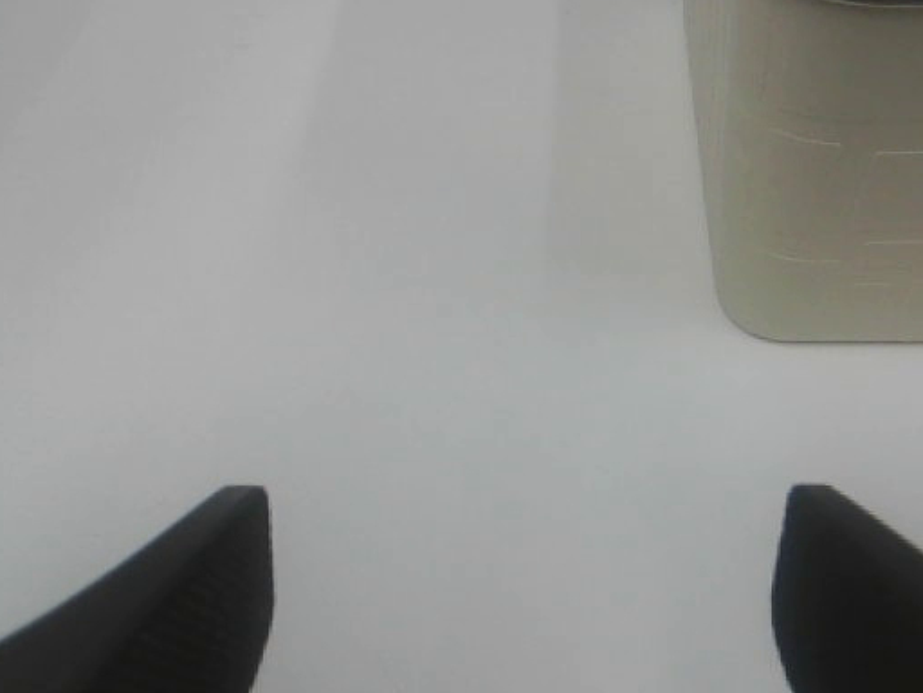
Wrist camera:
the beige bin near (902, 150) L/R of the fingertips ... right
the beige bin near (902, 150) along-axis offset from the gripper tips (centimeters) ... 23
